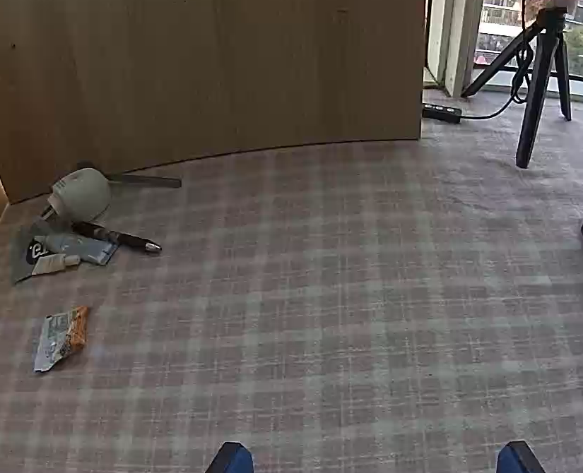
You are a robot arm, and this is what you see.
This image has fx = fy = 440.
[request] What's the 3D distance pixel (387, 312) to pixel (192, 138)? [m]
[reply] 0.302 meters
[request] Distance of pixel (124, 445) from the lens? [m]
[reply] 0.271 meters
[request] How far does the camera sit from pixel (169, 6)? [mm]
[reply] 397 millimeters
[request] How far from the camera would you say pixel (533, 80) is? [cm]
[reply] 39.6 centimeters
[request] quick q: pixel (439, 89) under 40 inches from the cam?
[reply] yes
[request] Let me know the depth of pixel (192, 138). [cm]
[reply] 48.1 centimeters
